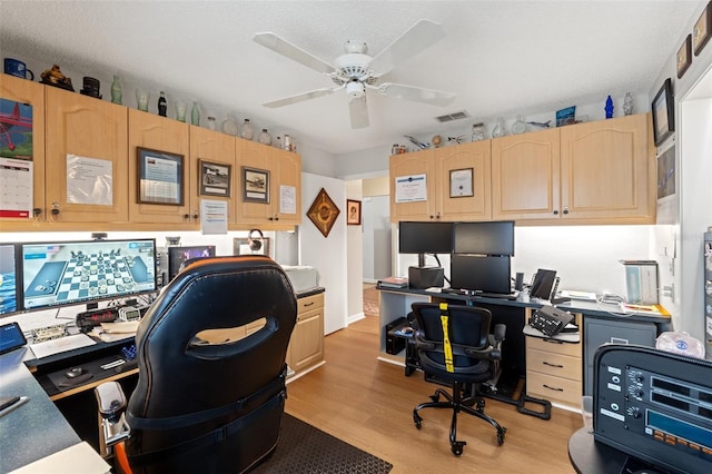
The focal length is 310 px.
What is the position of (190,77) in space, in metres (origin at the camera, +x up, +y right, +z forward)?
(1.19, -1.23, 2.34)

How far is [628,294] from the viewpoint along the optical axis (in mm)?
2496

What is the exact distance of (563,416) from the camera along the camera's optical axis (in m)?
2.38

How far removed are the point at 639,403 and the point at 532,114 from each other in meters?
2.94

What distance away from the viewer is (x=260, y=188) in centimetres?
302

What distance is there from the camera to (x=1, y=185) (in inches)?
64.8

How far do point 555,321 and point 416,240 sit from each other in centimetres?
135

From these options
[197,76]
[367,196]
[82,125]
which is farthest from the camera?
[367,196]

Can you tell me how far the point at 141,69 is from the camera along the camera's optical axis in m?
2.21

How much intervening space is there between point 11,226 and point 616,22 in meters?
3.48

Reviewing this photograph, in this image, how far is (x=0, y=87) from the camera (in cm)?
165

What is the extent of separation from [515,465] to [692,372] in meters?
1.60

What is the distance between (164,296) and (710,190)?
8.72 feet

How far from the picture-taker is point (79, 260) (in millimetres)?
1968

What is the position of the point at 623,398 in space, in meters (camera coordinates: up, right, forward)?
(-0.42, 0.69, 0.81)

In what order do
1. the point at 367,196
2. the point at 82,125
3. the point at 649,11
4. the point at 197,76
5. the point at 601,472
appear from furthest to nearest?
the point at 367,196, the point at 197,76, the point at 82,125, the point at 649,11, the point at 601,472

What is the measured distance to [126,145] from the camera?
2125mm

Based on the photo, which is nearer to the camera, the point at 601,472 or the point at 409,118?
the point at 601,472

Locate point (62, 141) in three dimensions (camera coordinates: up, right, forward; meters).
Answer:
(0.56, -1.73, 1.85)

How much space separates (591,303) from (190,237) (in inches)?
133

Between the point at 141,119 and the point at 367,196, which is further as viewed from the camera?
the point at 367,196

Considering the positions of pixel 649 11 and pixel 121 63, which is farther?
pixel 121 63

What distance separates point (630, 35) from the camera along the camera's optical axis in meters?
1.83
